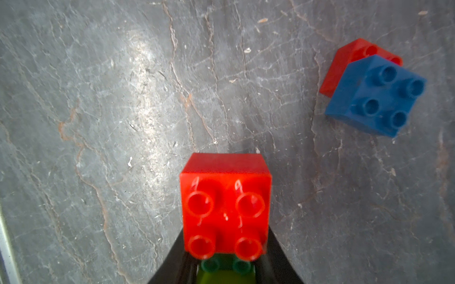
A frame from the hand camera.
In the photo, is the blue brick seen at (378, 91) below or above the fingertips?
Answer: above
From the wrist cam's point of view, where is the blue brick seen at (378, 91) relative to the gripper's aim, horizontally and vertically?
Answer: right 8.1 centimeters, then up 7.1 centimeters
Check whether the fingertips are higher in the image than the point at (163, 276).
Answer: yes
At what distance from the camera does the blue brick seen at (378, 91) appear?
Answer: 8.5 centimeters
